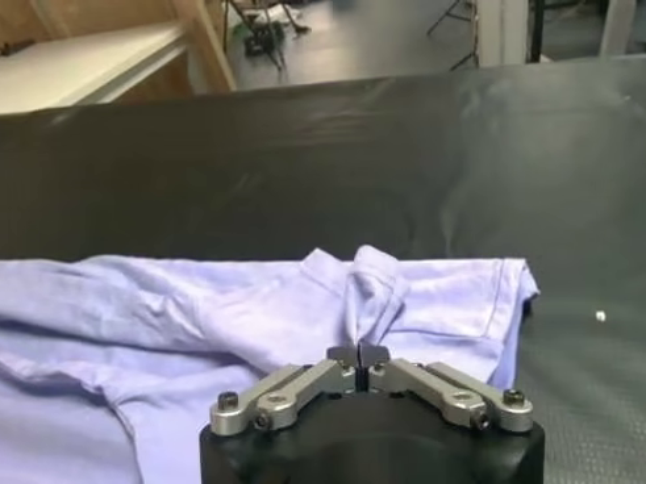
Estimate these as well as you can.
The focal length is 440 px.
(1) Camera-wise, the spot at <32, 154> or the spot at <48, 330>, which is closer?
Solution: The spot at <48, 330>.
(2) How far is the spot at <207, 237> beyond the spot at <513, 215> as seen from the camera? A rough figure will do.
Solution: About 7 centimeters.
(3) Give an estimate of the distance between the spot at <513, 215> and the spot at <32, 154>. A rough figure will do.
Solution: About 69 centimeters.
